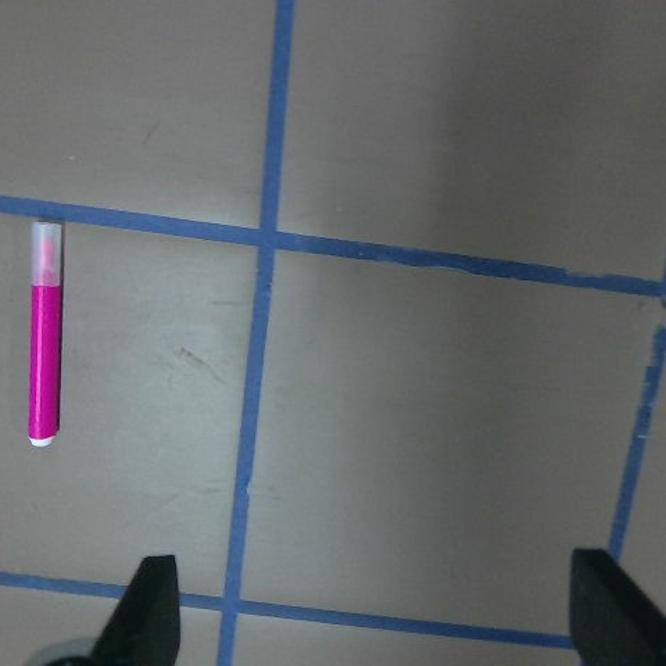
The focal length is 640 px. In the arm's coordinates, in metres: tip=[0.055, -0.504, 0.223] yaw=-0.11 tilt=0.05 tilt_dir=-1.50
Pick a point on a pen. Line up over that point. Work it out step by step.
Pen: at (43, 347)
Going straight down, the gripper lands at: (339, 365)
Offset right in the picture: about -0.175 m
Offset up in the picture: about 0.016 m
Picture right, in the arm's axes = (cos(yaw), sin(yaw)) = (cos(-0.11), sin(-0.11)) = (0.994, -0.110)
Picture up, in the arm's axes = (-sin(yaw), cos(yaw)) = (0.110, 0.994)
Move = offset right * picture right + offset up * picture up = -0.175 * (0.994, -0.110) + 0.016 * (0.110, 0.994) = (-0.172, 0.035) m
Goal = tip + move = (0.055, -0.504) + (-0.172, 0.035) = (-0.117, -0.469) m
Length of the move = sqrt((-0.172)^2 + 0.035^2) = 0.176 m
Lined up before the move (within 0.02 m)? 0.176 >= 0.02, so no
